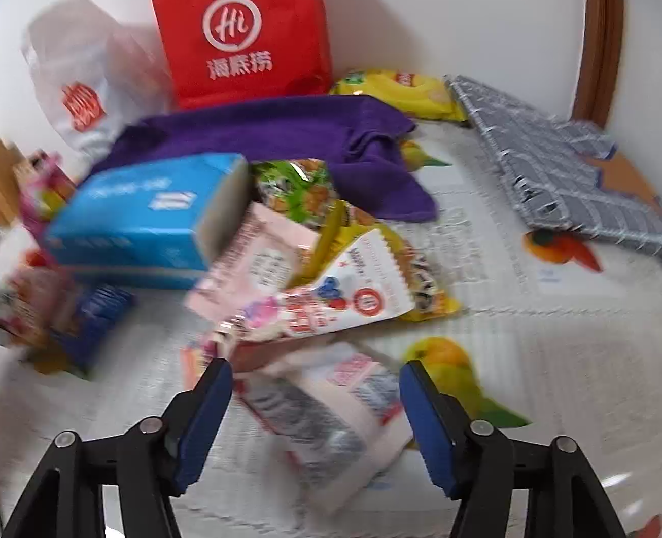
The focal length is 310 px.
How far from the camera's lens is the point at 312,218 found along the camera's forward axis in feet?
0.633

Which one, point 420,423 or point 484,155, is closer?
point 420,423

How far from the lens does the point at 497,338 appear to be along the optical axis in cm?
15.9

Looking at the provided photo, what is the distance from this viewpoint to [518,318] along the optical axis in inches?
6.51

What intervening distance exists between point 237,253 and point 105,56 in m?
0.433

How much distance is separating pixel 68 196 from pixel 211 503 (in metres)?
0.257

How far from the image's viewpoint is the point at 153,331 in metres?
0.175

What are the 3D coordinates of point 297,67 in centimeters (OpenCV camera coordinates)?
(-4.0, -26.1, 34.3)

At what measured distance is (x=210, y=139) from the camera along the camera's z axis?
14.32 inches

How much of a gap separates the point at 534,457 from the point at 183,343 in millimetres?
180

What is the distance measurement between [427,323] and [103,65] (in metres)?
0.527

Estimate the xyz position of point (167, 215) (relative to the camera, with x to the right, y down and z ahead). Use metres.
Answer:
(-0.094, -0.032, 0.161)

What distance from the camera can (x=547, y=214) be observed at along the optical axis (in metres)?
0.199

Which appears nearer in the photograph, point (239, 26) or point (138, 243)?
point (138, 243)

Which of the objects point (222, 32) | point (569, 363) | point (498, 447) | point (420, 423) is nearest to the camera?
point (498, 447)

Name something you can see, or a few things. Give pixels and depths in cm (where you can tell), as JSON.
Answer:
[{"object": "yellow packet", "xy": [412, 275]}, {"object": "grey checked folder", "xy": [564, 173], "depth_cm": 24.4}, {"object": "pale pink packet", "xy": [325, 411], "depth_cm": 12.3}, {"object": "white strawberry packet", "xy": [341, 305], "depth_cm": 14.0}]

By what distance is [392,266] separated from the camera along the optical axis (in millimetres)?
140

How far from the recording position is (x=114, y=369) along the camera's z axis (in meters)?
0.153
